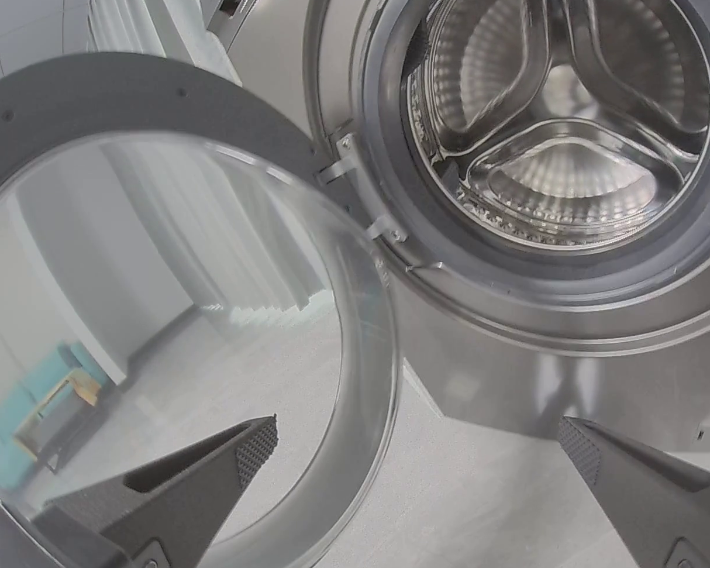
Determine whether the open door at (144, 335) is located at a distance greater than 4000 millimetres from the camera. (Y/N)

N

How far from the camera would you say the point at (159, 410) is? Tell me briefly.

Close to 1429 millimetres.

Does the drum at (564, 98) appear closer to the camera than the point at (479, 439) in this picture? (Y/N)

Y

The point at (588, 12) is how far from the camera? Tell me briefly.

239 millimetres.

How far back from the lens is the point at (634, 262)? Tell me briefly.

Depth: 185 millimetres.

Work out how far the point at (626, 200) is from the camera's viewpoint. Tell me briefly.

Depth: 330 millimetres.

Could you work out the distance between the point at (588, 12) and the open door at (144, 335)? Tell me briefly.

Roughly 3438 millimetres.

